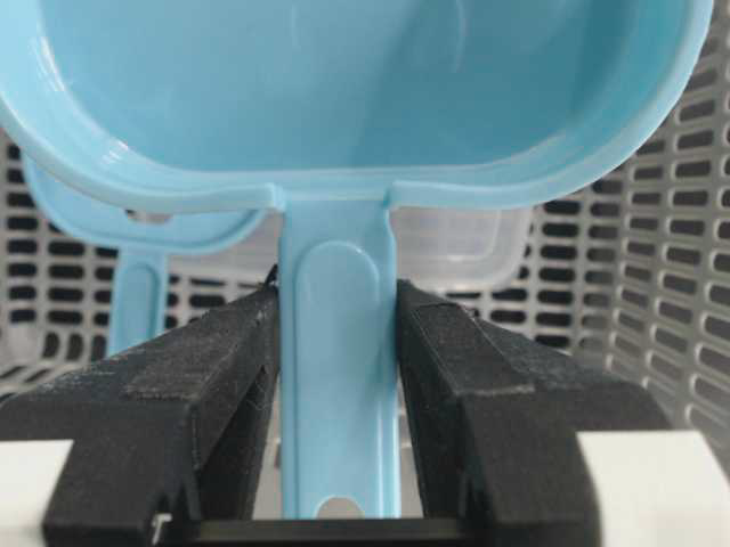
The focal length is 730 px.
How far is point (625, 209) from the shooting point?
39.6 cm

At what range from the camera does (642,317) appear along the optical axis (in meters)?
0.382

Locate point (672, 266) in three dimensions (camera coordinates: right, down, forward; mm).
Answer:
(160, -1, 363)

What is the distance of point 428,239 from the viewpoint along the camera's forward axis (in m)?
0.399

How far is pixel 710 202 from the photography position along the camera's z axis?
0.341 meters

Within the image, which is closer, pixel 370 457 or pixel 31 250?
pixel 370 457

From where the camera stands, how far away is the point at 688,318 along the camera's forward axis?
351mm

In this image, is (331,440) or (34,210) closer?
(331,440)

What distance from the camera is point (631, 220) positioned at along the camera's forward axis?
1.302 feet

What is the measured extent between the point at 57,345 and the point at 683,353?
13.22 inches

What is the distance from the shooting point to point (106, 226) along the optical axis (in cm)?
33.3

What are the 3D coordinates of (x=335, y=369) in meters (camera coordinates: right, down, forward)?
(-0.003, 0.021, 0.148)

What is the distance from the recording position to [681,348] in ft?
1.156

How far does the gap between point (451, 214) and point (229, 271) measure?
0.125 metres

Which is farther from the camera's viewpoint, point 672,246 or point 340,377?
point 672,246

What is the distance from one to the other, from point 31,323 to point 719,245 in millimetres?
362

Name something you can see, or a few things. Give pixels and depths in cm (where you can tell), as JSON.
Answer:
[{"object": "scoop", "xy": [341, 92]}, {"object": "blue brush handle", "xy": [136, 295], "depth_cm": 35.6}]
